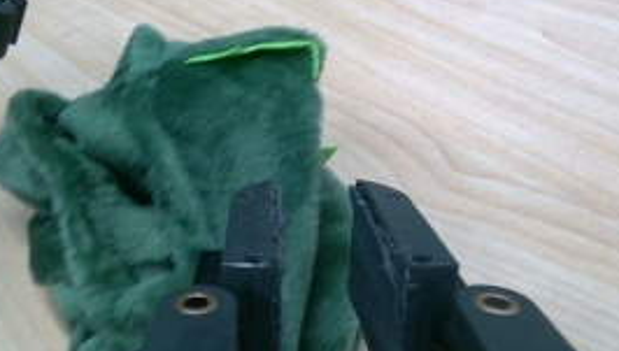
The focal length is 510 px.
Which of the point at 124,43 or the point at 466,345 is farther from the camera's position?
the point at 124,43

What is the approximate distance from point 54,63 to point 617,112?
329 mm

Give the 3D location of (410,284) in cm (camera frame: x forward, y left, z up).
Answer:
(7.1, -1.4, -1.5)

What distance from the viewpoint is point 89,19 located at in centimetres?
36.7

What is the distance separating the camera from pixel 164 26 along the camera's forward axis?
0.34 meters

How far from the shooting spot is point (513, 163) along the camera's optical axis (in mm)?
226

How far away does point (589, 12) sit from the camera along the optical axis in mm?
289

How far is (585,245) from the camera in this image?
0.642ft

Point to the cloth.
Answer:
(164, 166)

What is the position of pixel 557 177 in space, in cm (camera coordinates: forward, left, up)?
(21.8, -10.2, -0.1)

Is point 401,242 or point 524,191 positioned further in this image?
point 524,191

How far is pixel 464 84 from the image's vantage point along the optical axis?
26.3cm

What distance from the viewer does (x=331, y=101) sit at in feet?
0.88

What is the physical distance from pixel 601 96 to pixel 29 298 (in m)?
0.28

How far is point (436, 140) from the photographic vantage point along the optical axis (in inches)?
9.45

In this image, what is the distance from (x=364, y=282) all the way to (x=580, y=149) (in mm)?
179

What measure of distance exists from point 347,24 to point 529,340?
0.902ft

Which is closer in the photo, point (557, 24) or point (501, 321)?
point (501, 321)
